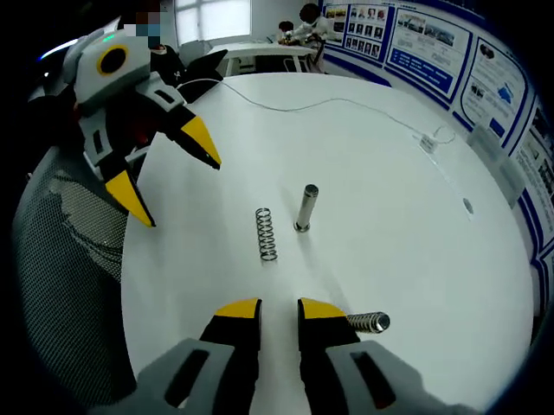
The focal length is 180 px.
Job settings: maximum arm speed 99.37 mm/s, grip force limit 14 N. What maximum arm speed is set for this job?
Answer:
99.37 mm/s
closer to camera: the point at [336, 69] or the point at [327, 134]?
Answer:
The point at [327, 134]
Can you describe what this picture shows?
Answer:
A white table with a loose metal spring, an upright metal pin and another metal piece partly behind a gripper finger, with a second yellow-tipped gripper at the left and posters on the wall.
Need depth of the spring at pixel [266, 233] from the camera. Roughly is fine.
Answer:
181 mm
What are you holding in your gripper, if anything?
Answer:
Nothing visible between the fingers
What's the distance from my viewpoint to the point at [313, 248]? Roughly is fine.
Answer:
178 mm
How much distance separates the camera from the point at [210, 257]? Roughly is fine.
Answer:
168 mm
